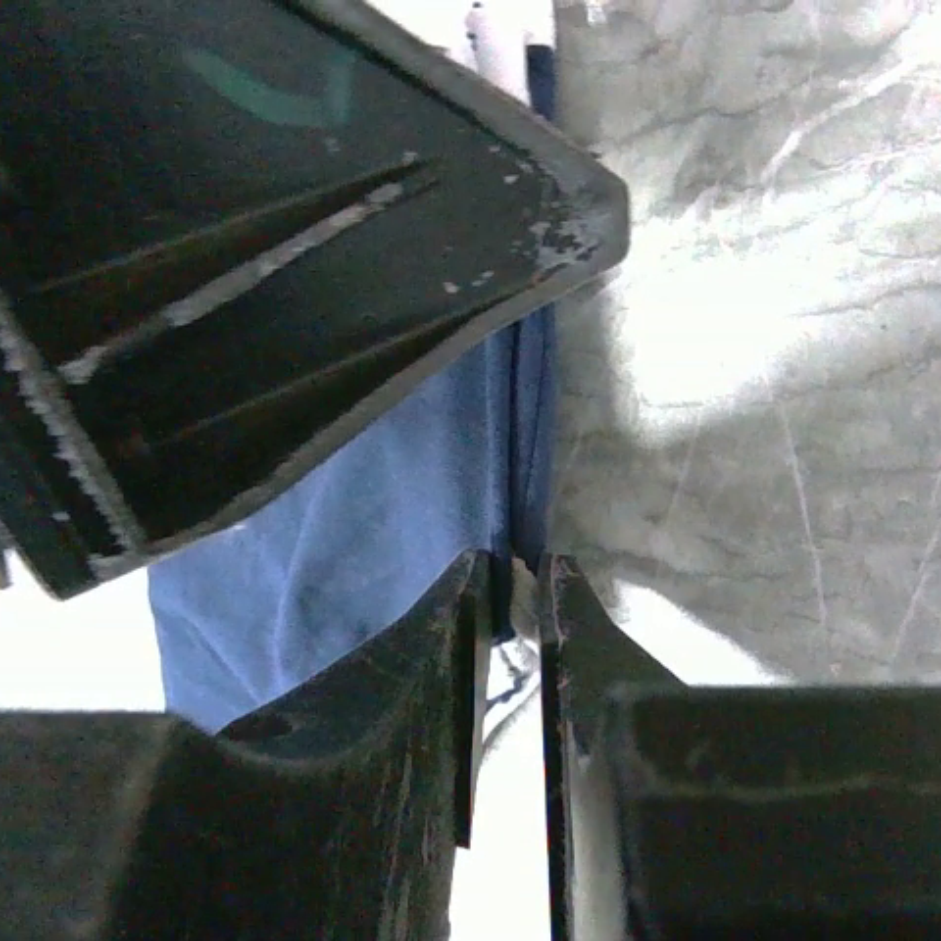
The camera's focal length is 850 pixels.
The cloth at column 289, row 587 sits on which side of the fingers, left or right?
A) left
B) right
A) left
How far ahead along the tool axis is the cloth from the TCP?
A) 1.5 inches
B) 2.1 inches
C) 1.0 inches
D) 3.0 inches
C) 1.0 inches
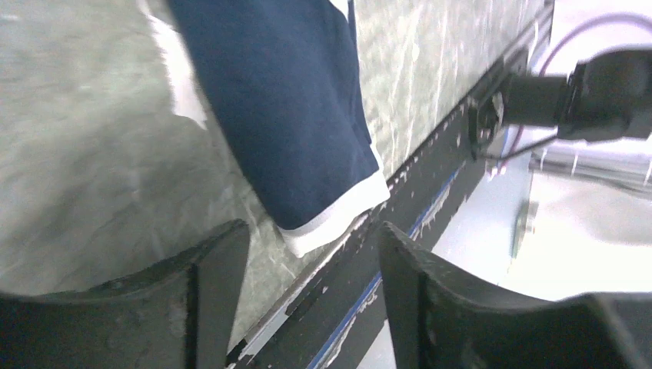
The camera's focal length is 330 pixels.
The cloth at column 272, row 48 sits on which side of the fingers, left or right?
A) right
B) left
B) left
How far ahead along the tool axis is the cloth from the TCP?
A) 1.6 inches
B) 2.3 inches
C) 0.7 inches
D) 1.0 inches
A) 1.6 inches
